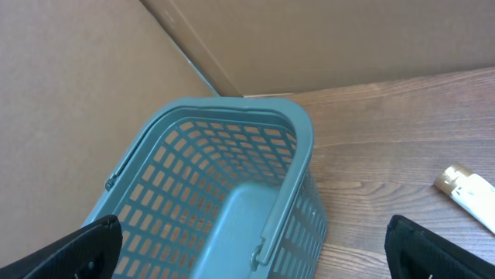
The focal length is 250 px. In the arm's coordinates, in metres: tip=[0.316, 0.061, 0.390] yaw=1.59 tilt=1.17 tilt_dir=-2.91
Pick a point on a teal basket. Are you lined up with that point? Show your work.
Teal basket: at (298, 143)
Going straight down, the gripper lands: below the picture
Error right in the picture ~ -0.002 m
Error up in the picture ~ 0.122 m
Picture right, in the arm's axes = (cos(yaw), sin(yaw)) = (cos(1.59), sin(1.59)) = (-0.019, 1.000)
Picture up, in the arm's axes = (-sin(yaw), cos(yaw)) = (-1.000, -0.019)
Move = error right * picture right + error up * picture up = -0.002 * (-0.019, 1.000) + 0.122 * (-1.000, -0.019) = (-0.122, -0.004) m
Goal = tip + move = (0.316, 0.061) + (-0.122, -0.004) = (0.194, 0.057) m
Length of the move = sqrt((-0.122)**2 + (-0.004)**2) = 0.122 m
Lined up (within 0.02 m)? 0.122 >= 0.02, so no
